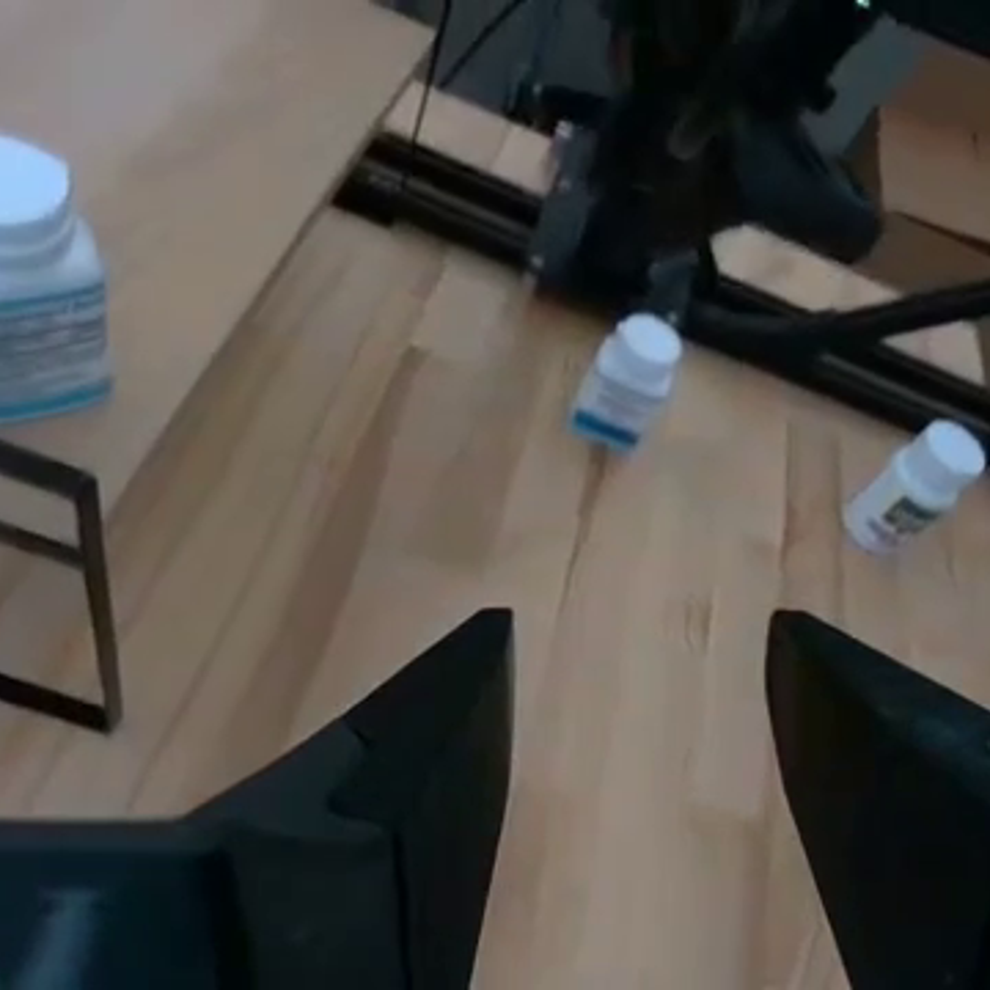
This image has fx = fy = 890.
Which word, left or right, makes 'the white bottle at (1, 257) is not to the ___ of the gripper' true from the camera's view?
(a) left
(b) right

b

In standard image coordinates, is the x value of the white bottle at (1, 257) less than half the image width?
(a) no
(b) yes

b

